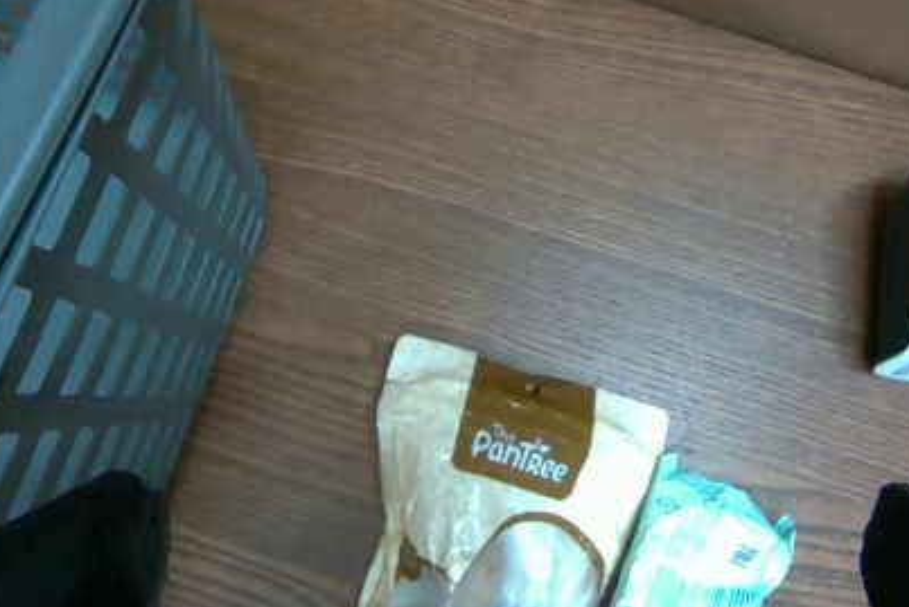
<question>left or right to line up w/ the basket at (23, 177)?</question>
<answer>Left</answer>
<question>Quick check: fingertips to the basket at (23, 177), along the approach axis, how far, in millimeters?</question>
<answer>~56 millimeters</answer>
<question>Which vertical adjustment, up or down in the camera picture, aims the jaws straight at the basket at (23, 177)?</question>
<answer>Up</answer>
